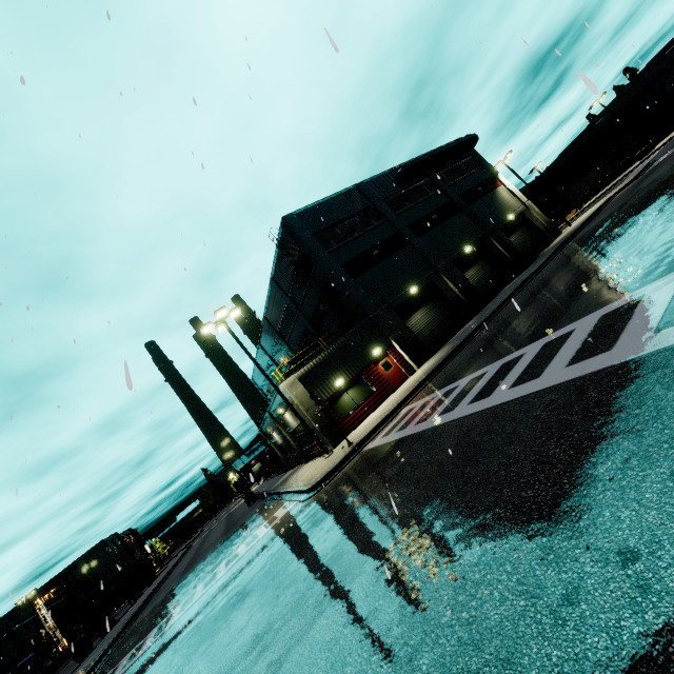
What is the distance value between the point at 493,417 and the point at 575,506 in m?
3.39

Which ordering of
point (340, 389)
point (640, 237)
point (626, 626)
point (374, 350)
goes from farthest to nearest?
point (374, 350), point (340, 389), point (640, 237), point (626, 626)

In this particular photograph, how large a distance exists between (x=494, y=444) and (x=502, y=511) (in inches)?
67.7

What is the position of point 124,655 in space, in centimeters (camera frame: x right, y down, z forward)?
(-865, 1298, 1373)

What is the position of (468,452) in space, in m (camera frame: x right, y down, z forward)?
(2.28, 2.01, 5.87)

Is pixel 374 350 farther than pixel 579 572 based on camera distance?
Yes

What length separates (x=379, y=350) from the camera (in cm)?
2298

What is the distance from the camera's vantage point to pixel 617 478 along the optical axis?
2.99 meters

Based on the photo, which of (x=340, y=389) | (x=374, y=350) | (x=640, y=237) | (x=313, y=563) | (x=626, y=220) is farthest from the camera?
(x=374, y=350)

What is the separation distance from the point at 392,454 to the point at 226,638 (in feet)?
18.0

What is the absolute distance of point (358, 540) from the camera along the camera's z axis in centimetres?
609

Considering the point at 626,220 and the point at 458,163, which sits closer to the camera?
the point at 626,220

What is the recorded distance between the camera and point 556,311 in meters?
9.82

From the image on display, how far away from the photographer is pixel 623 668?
1.85 metres

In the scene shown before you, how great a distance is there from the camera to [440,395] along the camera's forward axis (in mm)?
11703

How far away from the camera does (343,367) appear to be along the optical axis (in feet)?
71.3

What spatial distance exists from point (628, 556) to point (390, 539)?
350cm

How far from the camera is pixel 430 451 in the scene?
24.3 ft

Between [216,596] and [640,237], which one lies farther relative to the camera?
[216,596]

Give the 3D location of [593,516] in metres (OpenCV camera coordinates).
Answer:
(2.16, 1.51, 2.84)

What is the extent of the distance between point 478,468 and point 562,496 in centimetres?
184

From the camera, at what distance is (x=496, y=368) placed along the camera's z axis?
932cm

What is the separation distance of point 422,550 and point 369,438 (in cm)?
1036
